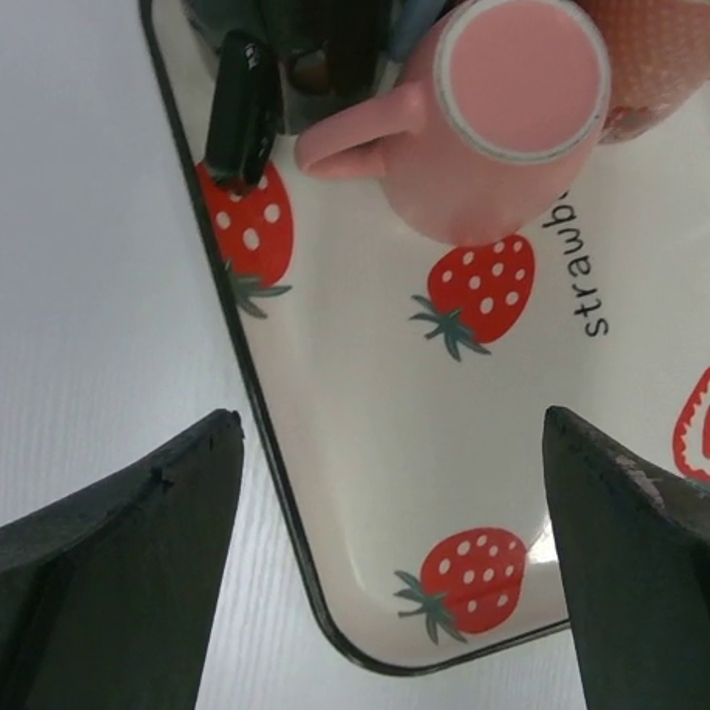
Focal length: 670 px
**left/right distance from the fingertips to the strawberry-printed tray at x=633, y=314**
Right 11.4 centimetres

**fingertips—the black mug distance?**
Approximately 14.2 centimetres

